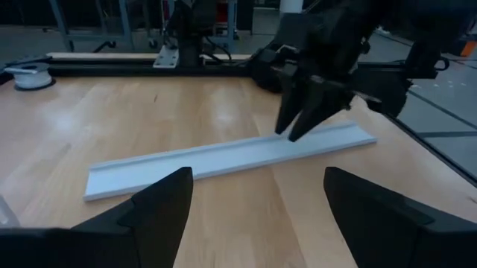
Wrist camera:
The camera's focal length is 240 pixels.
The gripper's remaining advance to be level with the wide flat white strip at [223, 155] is 7.7 in.
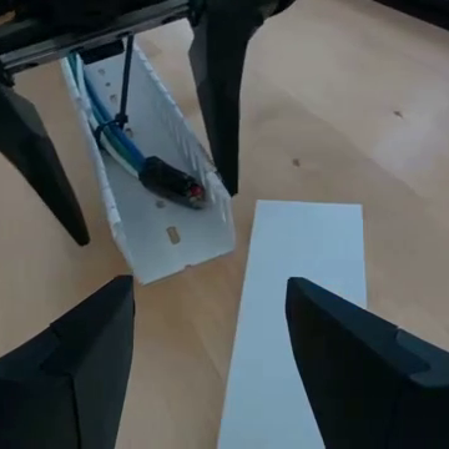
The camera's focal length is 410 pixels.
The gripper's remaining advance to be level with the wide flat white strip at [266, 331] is 2.2 in.
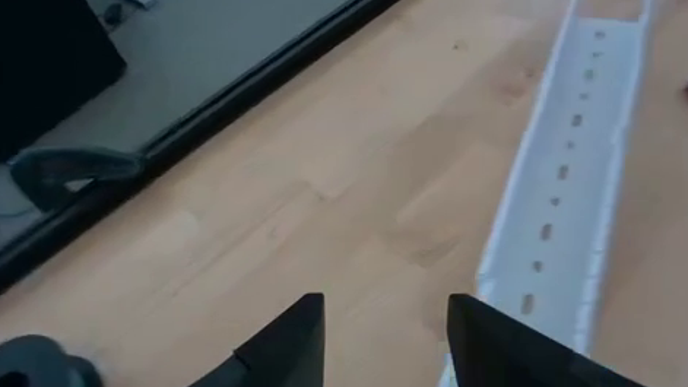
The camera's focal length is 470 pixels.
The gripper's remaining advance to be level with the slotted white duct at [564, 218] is 6.8 in.
